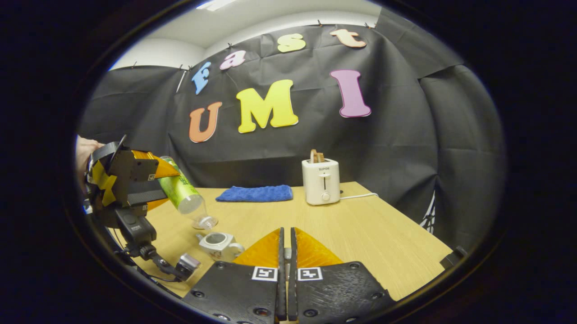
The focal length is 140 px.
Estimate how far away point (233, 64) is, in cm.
76.9
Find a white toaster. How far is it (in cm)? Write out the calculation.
Location: (321, 180)
Opposite edges: (303, 183), (339, 180)
Size in pixels = √((339 − 303)² + (183 − 180)²) = 36 px
True size ≈ 12.6 cm
Depth = focal length × true size ÷ size in pixels = 140 × 12.6 ÷ 36 = 49.0 cm
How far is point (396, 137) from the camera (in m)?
0.536
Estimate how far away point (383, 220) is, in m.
0.297
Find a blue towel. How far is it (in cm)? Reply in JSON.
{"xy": [265, 194], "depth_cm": 63.3}
